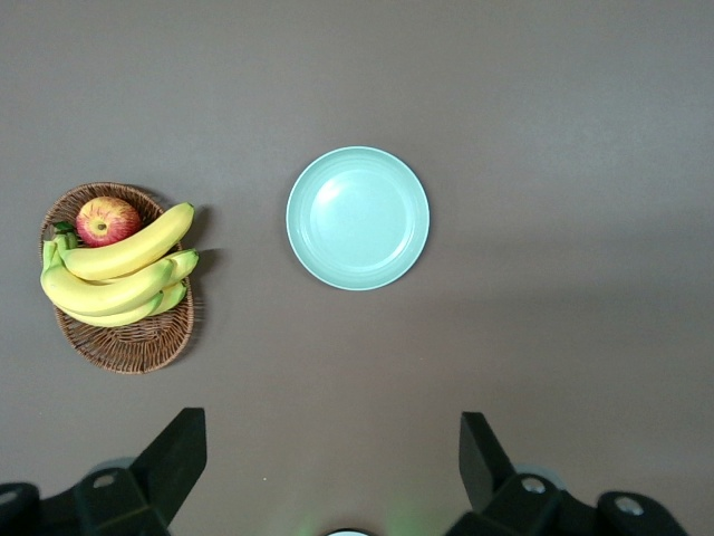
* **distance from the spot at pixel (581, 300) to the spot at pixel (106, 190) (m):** 0.700
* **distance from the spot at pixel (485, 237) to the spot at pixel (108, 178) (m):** 0.551
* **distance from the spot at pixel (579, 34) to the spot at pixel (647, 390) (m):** 0.534
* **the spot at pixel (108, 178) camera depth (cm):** 61.9
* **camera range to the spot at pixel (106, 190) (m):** 0.591
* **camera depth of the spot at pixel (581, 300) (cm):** 64.3
